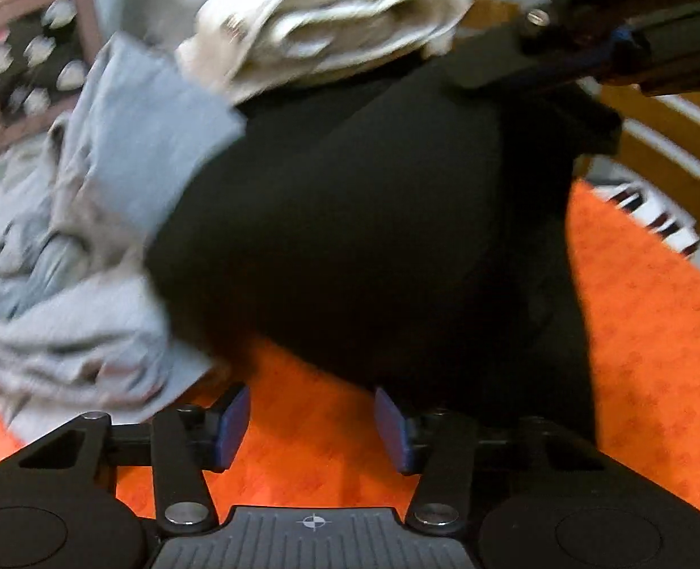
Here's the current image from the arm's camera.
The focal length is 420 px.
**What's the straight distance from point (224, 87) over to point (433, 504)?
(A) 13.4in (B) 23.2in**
A

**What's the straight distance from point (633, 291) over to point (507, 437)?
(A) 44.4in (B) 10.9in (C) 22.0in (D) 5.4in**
B

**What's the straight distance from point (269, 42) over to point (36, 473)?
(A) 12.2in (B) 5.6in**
A

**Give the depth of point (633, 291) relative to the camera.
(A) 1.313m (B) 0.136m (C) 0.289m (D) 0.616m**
C

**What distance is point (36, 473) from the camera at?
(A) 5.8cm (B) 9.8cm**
A

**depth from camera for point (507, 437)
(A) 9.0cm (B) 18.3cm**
A

